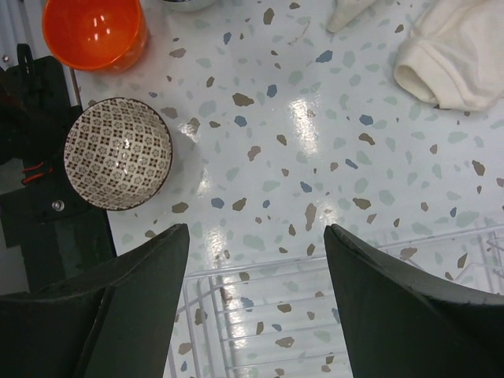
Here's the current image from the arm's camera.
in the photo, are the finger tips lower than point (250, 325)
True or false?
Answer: False.
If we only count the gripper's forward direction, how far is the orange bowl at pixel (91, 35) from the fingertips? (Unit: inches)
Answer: ~11.8in.
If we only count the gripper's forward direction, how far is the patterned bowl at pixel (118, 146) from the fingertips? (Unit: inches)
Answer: ~7.6in.
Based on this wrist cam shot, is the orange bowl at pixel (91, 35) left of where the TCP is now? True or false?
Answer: True.
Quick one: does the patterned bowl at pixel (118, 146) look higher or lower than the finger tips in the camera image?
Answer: Higher.
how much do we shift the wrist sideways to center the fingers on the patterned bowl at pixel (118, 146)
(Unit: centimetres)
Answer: 16.4cm left.
